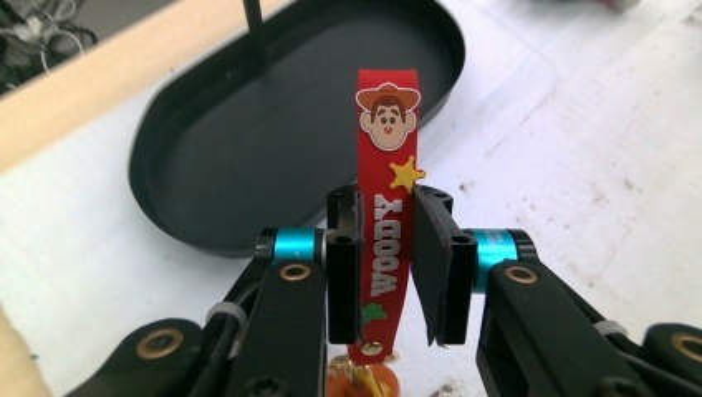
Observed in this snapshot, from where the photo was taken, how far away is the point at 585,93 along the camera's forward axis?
337 mm

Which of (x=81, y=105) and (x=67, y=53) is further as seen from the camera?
(x=67, y=53)

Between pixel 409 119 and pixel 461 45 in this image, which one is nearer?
pixel 409 119

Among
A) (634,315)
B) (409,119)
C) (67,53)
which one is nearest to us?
(409,119)

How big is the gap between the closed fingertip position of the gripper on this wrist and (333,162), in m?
0.18

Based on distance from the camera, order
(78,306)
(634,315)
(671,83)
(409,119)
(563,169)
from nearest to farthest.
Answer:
1. (409,119)
2. (78,306)
3. (634,315)
4. (563,169)
5. (671,83)

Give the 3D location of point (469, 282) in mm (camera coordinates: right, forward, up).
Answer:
(25, 77, -18)

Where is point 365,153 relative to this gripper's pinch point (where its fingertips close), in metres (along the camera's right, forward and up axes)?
(-0.006, -0.021, 0.019)

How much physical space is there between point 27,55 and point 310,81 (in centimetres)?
119.6

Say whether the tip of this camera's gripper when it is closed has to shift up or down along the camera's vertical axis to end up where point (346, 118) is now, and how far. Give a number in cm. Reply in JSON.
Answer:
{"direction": "up", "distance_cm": 7.6}

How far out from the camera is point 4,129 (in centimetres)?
30.4

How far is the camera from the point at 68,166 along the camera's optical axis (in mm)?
277

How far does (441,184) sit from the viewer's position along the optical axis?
294 millimetres

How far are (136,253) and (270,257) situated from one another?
8.72 inches

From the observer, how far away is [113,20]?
3.668 feet

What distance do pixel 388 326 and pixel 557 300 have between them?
7.1cm

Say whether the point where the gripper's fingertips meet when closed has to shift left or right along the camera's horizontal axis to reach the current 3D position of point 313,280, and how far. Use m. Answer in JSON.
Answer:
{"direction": "left", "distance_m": 0.017}

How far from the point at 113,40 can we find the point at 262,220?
9.64 inches

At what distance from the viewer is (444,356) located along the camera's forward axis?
0.25 metres

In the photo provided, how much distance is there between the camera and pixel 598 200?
298 mm

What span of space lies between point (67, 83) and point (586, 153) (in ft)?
1.54

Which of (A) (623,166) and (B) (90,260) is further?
(A) (623,166)

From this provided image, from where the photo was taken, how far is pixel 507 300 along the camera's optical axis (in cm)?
6.4

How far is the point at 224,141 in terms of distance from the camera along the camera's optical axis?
29.1cm

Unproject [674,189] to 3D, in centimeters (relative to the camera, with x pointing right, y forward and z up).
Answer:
(27.8, 30.7, 0.8)

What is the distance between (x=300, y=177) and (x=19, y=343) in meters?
0.22

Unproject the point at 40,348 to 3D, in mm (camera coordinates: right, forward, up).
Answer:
(-204, 234, -98)
